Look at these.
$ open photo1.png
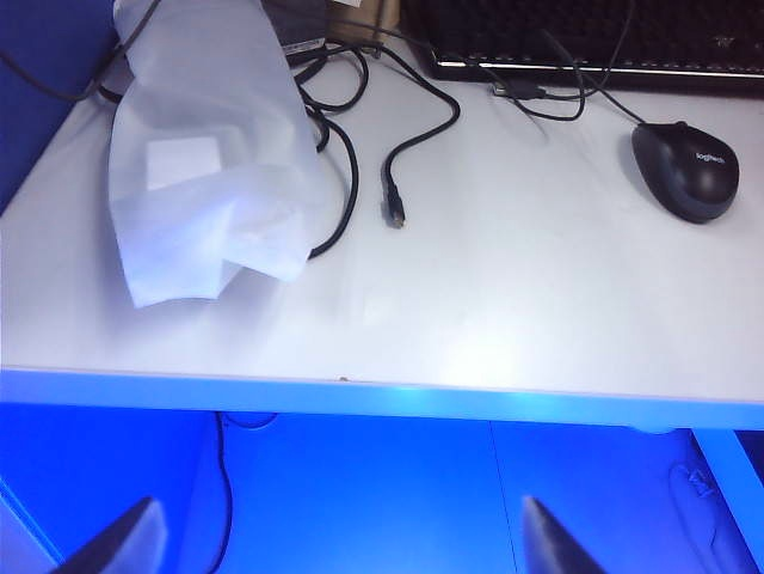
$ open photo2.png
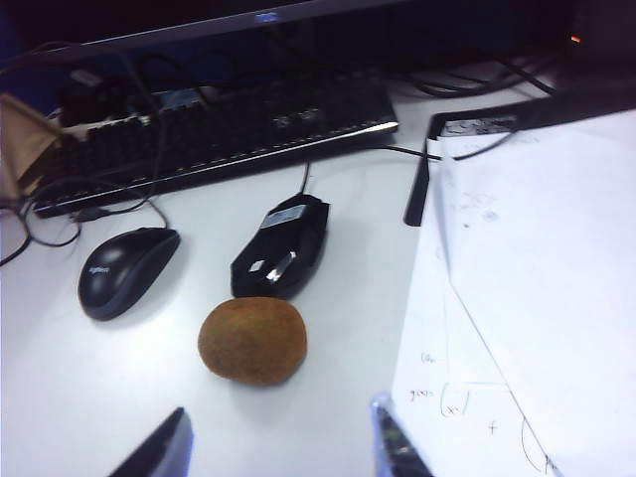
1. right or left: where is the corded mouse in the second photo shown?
Left
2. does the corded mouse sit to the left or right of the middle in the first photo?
Right
